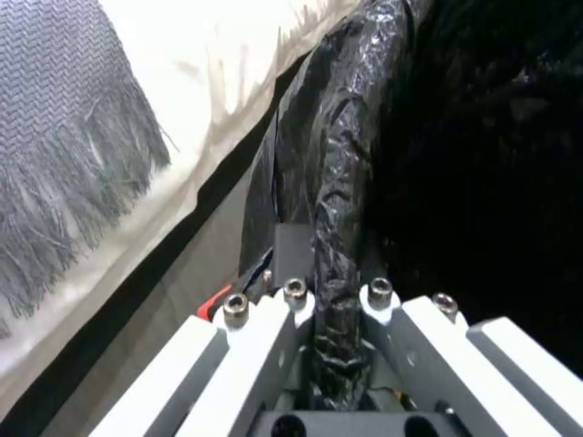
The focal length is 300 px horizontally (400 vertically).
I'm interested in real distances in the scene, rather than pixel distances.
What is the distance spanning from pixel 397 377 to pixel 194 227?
54.0 centimetres

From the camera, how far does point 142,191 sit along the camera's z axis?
386 mm

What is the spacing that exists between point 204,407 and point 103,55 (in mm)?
381

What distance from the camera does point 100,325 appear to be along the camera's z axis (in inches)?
16.43

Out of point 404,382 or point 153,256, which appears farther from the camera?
point 153,256

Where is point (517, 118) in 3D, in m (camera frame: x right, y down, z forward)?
(0.133, -0.044, 0.173)

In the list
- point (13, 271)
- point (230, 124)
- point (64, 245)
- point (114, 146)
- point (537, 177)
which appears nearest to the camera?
point (537, 177)

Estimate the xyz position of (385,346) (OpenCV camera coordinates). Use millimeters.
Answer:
(30, 31, 94)

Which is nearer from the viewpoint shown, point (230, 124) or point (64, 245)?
point (64, 245)

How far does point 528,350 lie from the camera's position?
72mm

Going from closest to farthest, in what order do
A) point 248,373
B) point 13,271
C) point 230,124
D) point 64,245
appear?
point 248,373 → point 13,271 → point 64,245 → point 230,124

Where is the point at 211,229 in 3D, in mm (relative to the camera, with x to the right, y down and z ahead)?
(-176, 18, 654)

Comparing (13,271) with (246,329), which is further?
(13,271)

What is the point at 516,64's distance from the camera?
0.159 meters

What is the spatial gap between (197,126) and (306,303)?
16.37 inches

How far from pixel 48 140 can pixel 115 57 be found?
10.7cm

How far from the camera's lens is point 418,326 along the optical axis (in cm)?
7.9

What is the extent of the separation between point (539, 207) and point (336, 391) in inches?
7.23

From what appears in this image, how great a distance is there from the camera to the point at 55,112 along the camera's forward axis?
0.982ft

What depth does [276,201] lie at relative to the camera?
148mm

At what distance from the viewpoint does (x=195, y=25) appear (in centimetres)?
45.4

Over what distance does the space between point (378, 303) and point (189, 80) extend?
43.0cm

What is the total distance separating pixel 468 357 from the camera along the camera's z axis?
69 mm
